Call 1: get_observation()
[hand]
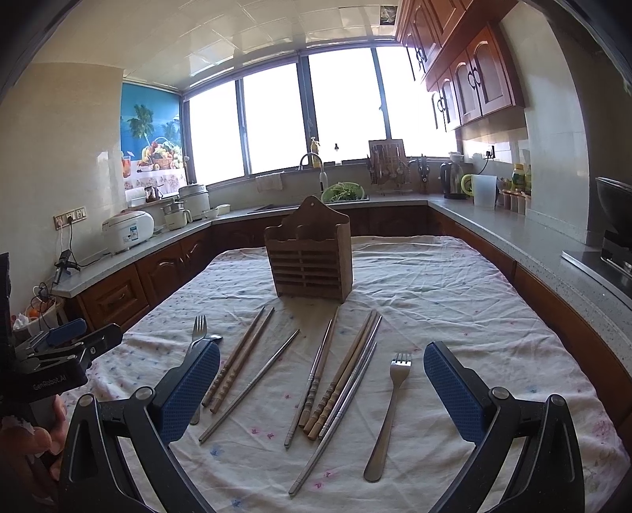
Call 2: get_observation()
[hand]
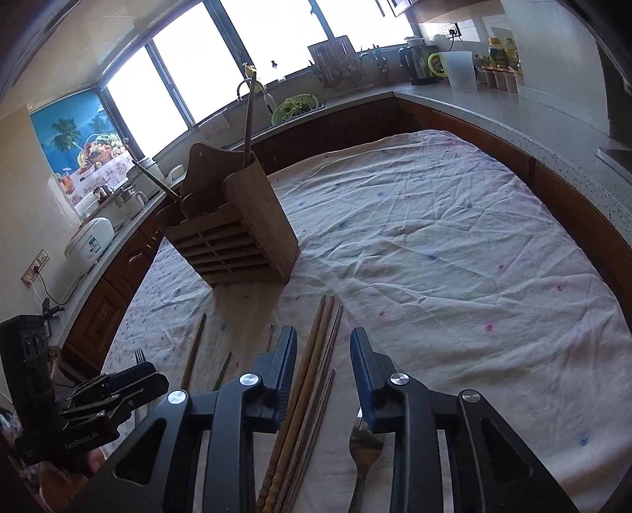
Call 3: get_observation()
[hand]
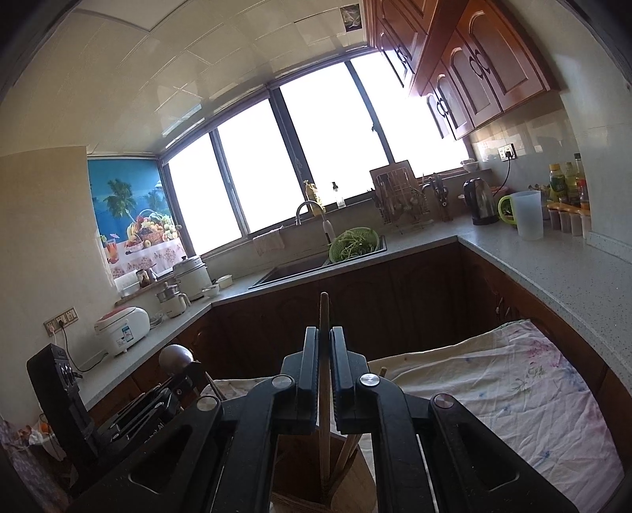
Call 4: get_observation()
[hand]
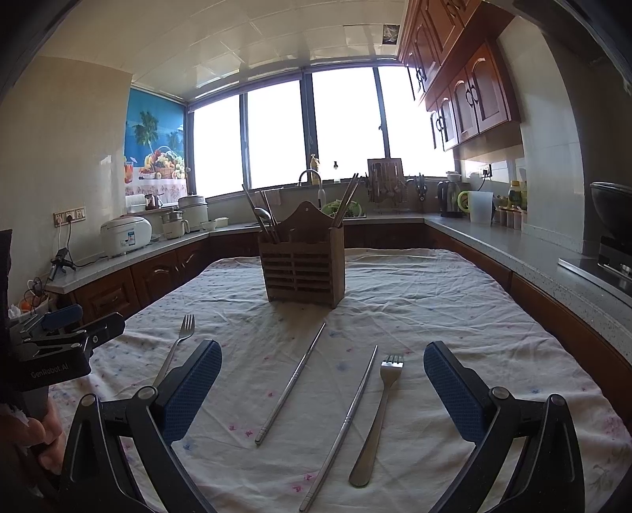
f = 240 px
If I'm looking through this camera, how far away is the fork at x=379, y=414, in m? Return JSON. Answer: {"value_m": 0.19}
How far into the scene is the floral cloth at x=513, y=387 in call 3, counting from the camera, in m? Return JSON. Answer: {"value_m": 0.26}
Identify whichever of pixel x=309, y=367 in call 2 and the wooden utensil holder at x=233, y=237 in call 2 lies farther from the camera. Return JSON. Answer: {"value": "wooden utensil holder at x=233, y=237 in call 2"}
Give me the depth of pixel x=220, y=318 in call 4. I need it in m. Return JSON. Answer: {"value_m": 0.40}
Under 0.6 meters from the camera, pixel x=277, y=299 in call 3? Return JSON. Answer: {"value": false}
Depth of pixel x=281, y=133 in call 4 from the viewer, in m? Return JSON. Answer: {"value_m": 1.99}
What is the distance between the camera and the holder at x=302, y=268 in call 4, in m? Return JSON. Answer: {"value_m": 0.42}
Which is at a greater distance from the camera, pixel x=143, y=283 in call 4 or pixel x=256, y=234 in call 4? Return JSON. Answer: {"value": "pixel x=256, y=234 in call 4"}
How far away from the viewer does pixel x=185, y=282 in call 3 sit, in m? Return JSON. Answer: {"value_m": 1.56}
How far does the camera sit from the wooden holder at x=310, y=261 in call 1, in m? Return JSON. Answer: {"value_m": 0.42}
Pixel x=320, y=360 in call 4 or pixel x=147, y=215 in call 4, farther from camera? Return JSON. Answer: {"value": "pixel x=147, y=215 in call 4"}
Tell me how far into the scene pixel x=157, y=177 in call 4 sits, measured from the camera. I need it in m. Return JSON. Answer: {"value_m": 1.72}
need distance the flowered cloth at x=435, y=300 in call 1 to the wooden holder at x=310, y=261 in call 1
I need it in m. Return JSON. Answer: {"value_m": 0.23}
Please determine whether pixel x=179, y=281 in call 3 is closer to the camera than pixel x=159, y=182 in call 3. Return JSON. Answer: {"value": true}
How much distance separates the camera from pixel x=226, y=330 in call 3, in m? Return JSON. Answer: {"value_m": 1.42}
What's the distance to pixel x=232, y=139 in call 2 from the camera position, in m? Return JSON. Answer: {"value_m": 1.52}
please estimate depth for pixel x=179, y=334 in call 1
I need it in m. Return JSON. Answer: {"value_m": 0.37}
